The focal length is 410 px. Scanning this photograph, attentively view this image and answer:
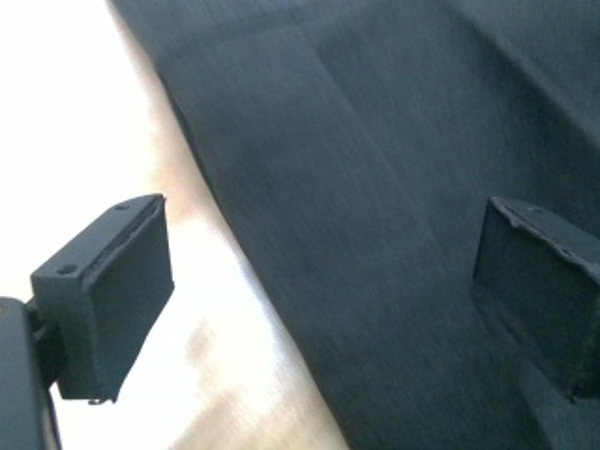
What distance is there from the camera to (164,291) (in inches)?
4.00

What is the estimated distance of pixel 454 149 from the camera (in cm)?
13.8

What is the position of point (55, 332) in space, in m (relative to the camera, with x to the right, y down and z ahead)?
(-0.043, 0.019, 0.070)

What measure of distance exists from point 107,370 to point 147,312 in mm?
18

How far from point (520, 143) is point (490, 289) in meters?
0.07

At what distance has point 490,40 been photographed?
0.506 feet

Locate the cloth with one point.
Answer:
(426, 141)

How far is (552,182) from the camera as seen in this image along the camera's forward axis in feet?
0.45

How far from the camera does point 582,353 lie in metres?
0.07

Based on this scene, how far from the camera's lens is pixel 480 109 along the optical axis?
0.14 m

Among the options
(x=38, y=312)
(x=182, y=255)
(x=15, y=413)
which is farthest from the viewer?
(x=182, y=255)

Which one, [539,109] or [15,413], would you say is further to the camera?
[539,109]

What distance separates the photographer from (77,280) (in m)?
0.07

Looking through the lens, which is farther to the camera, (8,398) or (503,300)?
(503,300)

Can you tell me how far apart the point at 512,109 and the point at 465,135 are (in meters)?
0.02

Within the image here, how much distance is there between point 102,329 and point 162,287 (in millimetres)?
28

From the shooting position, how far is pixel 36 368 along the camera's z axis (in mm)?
58

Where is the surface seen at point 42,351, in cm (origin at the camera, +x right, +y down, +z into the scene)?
(-4.3, 2.1, 6.7)
